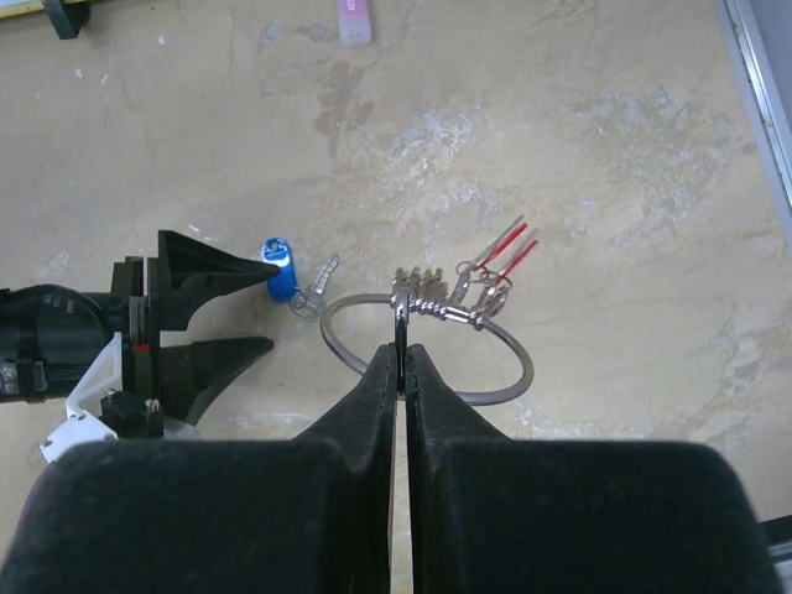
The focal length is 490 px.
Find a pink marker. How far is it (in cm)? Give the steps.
Pixel: (355, 37)
Opposite edges: (338, 23), (370, 23)
Span in the image = 370 - 338 = 32 px
Physical span ~ 2.4 cm
Distance = focal length * physical span / span in the image = 490 * 2.4 / 32 = 36.8 cm
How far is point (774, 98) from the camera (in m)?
0.359
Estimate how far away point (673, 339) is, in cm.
35.5
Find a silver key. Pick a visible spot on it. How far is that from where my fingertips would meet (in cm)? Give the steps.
Where the fingertips would meet: at (400, 355), depth ~ 15.0 cm
Silver key: at (306, 303), depth ~ 36.9 cm
Ahead = object depth - fingertip depth = 36.9 - 15.0 = 21.9 cm
Right of the fingertips ~ -7.3 cm
Down from the fingertips ~ -1.6 cm
Total distance = sqrt(ahead**2 + right**2 + down**2) = sqrt(21.9**2 + (-7.3)**2 + (-1.6)**2) = 23.1 cm
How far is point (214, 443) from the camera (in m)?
0.034
